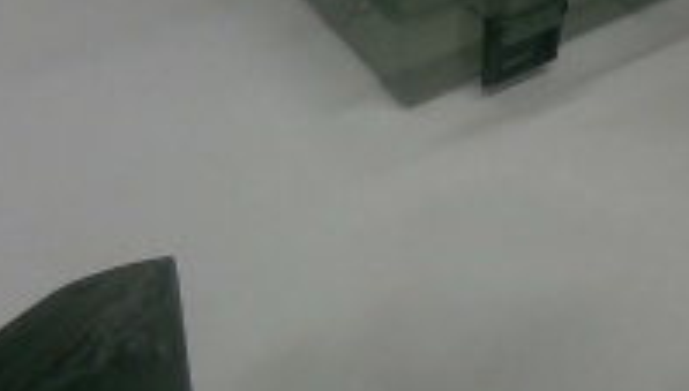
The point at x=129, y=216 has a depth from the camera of 22 cm.
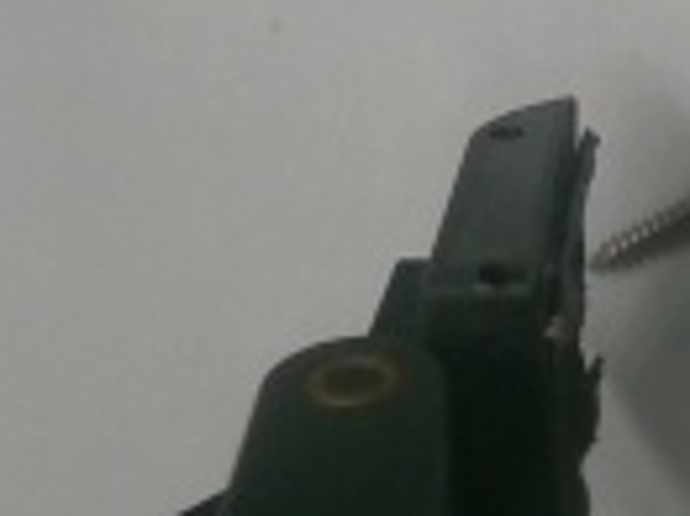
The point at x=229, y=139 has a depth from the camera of 14 cm.
